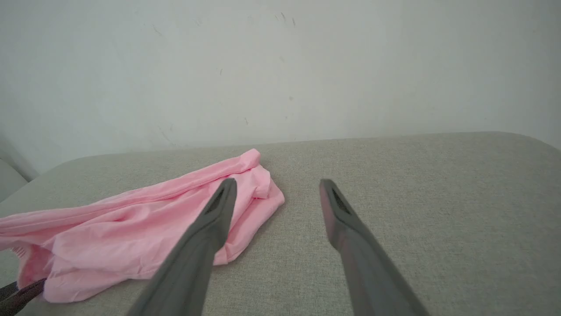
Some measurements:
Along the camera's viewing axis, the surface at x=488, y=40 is 380 millimetres out.
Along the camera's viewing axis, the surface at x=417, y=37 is 398 millimetres out.
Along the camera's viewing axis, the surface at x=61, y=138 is 721 millimetres out.
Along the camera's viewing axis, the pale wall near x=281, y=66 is 470 millimetres out.
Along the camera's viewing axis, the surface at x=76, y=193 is 373 millimetres out.
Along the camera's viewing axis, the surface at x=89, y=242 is 215 millimetres out.
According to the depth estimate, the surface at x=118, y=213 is 240 millimetres from the camera.
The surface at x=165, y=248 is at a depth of 204 millimetres.
